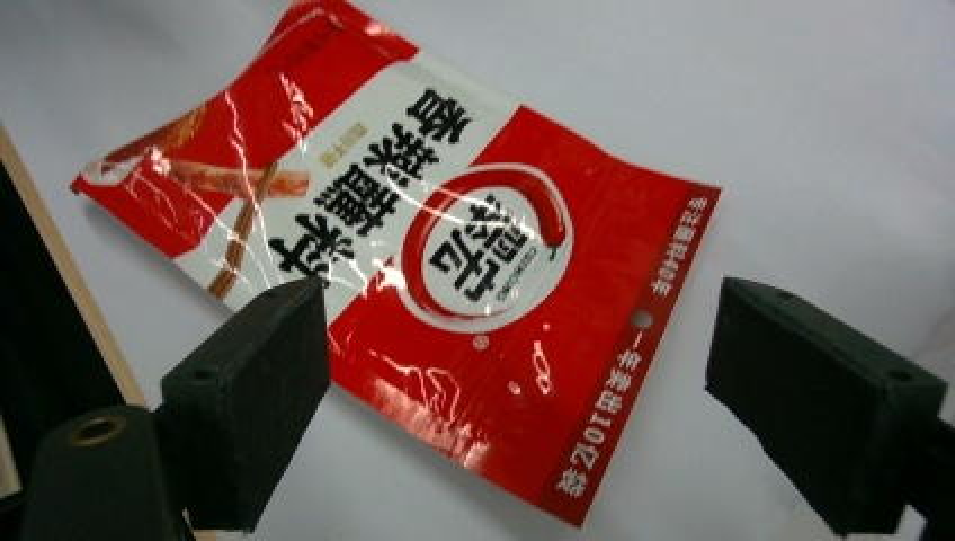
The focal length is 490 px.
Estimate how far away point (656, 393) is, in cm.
18.3
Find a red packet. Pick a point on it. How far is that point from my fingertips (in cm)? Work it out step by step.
Where the fingertips would meet: pixel (515, 298), depth: about 11.2 cm
Red packet: pixel (359, 172), depth: about 20.0 cm
Ahead = object depth - fingertip depth = 20.0 - 11.2 = 8.8 cm
Right of the fingertips: about -5.7 cm
Down from the fingertips: about -4.6 cm
Total distance = sqrt(ahead^2 + right^2 + down^2) = sqrt(8.8^2 + (-5.7)^2 + (-4.6)^2) = 11.4 cm
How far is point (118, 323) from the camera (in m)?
0.174
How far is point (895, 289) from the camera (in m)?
0.215
